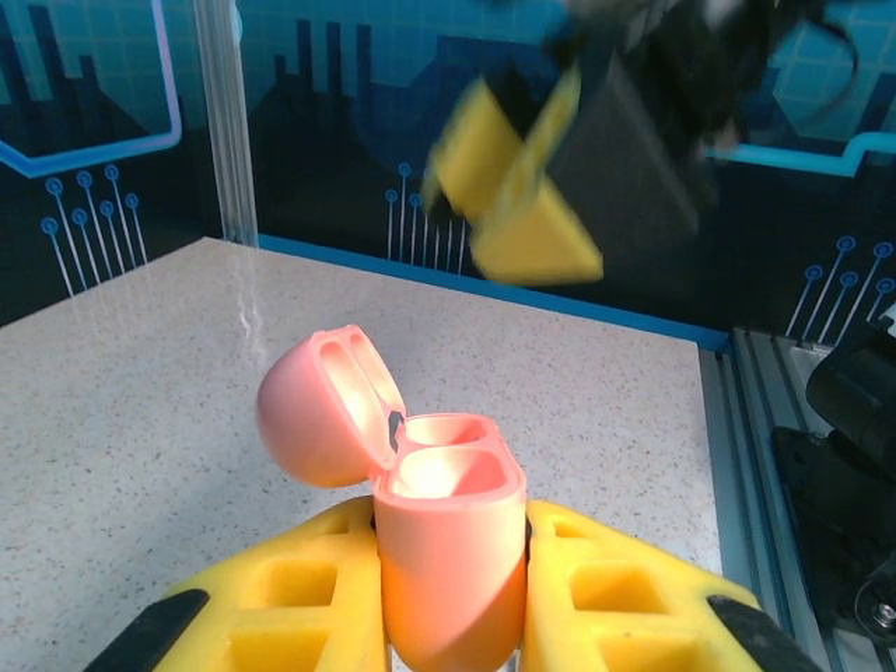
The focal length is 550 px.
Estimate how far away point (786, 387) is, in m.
0.572
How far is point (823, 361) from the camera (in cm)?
36.6
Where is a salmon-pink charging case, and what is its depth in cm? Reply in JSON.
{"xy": [443, 472], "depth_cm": 8.3}
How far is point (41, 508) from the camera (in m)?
0.370
